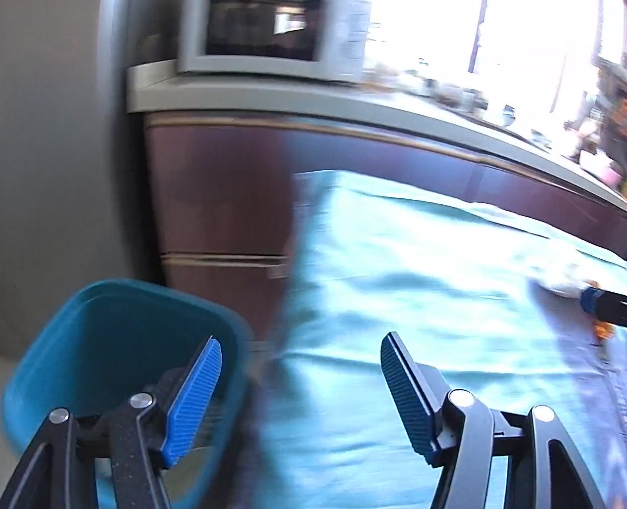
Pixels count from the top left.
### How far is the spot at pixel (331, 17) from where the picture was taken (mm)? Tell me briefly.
524 millimetres.

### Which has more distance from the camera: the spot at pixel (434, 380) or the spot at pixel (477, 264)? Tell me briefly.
The spot at pixel (477, 264), I'd say.

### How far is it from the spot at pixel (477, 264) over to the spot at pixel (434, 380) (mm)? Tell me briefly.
Roughly 224 millimetres in a straight line.

